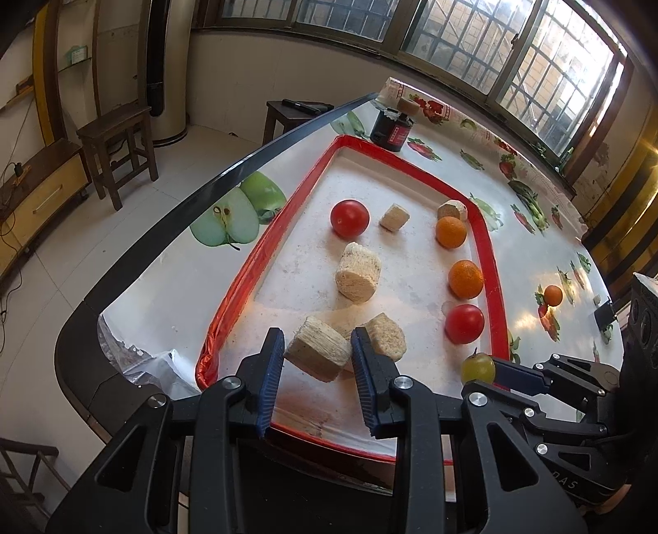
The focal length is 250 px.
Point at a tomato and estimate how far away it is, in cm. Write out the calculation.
Location: (350, 217)
Endpoints: (339, 202), (359, 234)
Span in the image = √((359 - 339)² + (234 - 202)²) = 38 px
Physical span ≈ 3.1 cm
Depth = focal length × physical span / span in the image = 250 × 3.1 / 38 = 20.4 cm
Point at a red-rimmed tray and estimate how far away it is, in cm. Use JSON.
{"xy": [257, 303], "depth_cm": 15.3}
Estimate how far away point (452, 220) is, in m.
0.230
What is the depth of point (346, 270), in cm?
15.5
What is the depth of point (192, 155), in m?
1.426
